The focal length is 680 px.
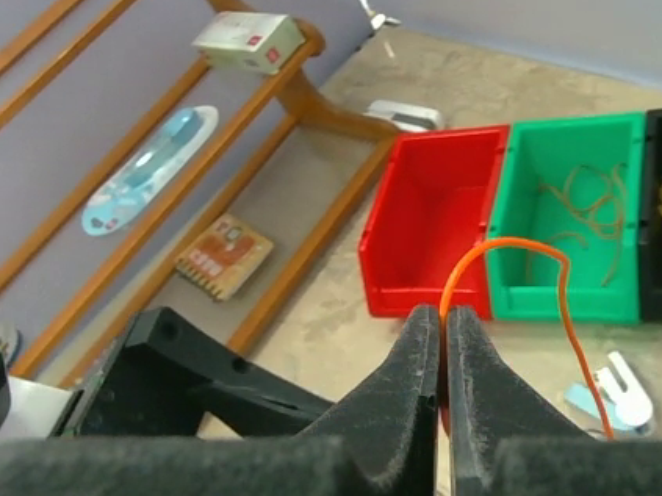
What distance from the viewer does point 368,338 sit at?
64.9cm

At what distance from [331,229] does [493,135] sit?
0.205 m

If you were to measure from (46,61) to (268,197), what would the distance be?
278mm

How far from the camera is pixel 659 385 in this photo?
0.487 meters

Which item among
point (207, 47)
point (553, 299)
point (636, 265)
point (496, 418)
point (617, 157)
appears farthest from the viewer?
point (207, 47)

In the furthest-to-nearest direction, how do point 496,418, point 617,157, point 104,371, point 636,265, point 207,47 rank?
1. point 207,47
2. point 617,157
3. point 636,265
4. point 104,371
5. point 496,418

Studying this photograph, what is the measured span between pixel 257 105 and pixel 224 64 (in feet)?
0.279

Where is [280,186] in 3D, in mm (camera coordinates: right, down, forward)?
(-56, -73, 840)

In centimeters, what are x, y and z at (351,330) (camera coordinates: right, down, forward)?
(2.2, 8.0, 66.4)

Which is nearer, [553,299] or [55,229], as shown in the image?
[553,299]

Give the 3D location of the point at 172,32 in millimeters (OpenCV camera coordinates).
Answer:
(-171, -239, 792)

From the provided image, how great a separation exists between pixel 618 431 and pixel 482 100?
436 millimetres

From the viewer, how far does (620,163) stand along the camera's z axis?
586 millimetres

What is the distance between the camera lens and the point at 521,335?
22.53 inches

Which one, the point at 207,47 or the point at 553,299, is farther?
the point at 207,47

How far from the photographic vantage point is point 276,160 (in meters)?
0.876

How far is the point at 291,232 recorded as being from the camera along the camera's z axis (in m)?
0.783

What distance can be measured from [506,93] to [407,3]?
0.744 ft

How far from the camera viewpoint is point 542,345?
55.7cm

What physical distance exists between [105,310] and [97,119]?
21.7 cm

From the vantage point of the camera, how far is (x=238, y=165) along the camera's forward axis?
87.3cm

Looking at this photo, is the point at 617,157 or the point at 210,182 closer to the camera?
the point at 617,157

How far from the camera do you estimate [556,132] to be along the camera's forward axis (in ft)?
1.935
